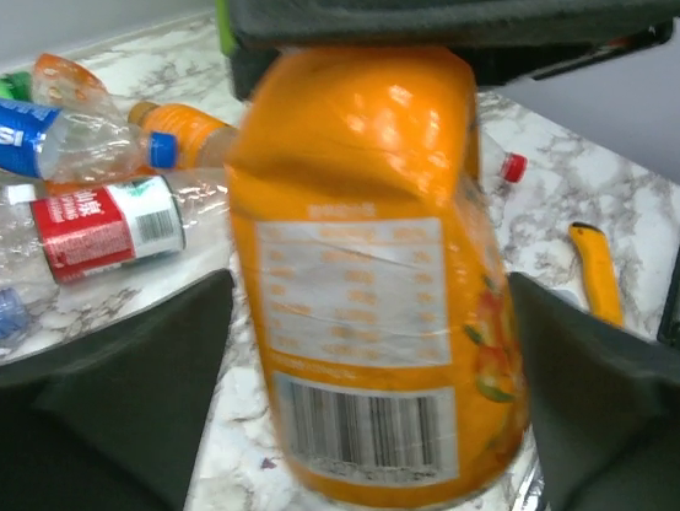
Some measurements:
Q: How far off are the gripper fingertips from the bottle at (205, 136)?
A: Around 32.8 cm.
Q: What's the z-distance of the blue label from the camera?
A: Around 36.2 cm.
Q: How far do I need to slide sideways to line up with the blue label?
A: 27.4 cm to the left.
